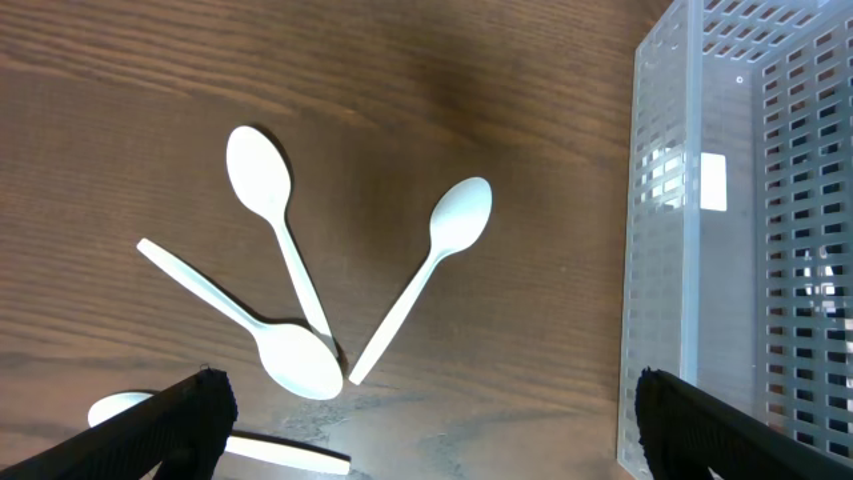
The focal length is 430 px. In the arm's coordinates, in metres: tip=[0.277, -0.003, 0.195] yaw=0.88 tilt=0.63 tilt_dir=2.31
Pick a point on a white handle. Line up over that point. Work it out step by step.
White handle: pixel (387, 331)
Where the gripper would land: (396, 340)
Error right in the image ≈ -0.007 m
Error up in the image ≈ 0.006 m
Image right, in the arm's axes = (cos(yaw), sin(yaw)) = (cos(0.88), sin(0.88)) = (0.637, 0.771)
Image up, in the arm's axes = (-sin(yaw), cos(yaw)) = (-0.771, 0.637)
Move = error right · image right + error up · image up = -0.007 · (0.637, 0.771) + 0.006 · (-0.771, 0.637) = (-0.009, -0.002) m
New position = tip + move = (0.277, -0.003) + (-0.009, -0.002) = (0.268, -0.005) m
Length of the move = √((-0.009)² + (-0.002)²) = 0.009 m
Lined up to begin with (within 0.02 m)? 0.009 < 0.02, so yes
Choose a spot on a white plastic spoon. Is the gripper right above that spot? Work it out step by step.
White plastic spoon: pixel (463, 208)
Where the gripper would land: (396, 340)
Error right in the image ≈ 0.045 m
Error up in the image ≈ 0.093 m
Image right, in the arm's axes = (cos(yaw), sin(yaw)) = (cos(0.88), sin(0.88)) = (0.637, 0.771)
Image up, in the arm's axes = (-sin(yaw), cos(yaw)) = (-0.771, 0.637)
Move = error right · image right + error up · image up = 0.045 · (0.637, 0.771) + 0.093 · (-0.771, 0.637) = (-0.043, 0.094) m
New position = tip + move = (0.277, -0.003) + (-0.043, 0.094) = (0.234, 0.091) m
Length of the move = √((-0.043)² + 0.094²) = 0.103 m
Lined up (within 0.02 m)? 0.103 ≥ 0.02, so no
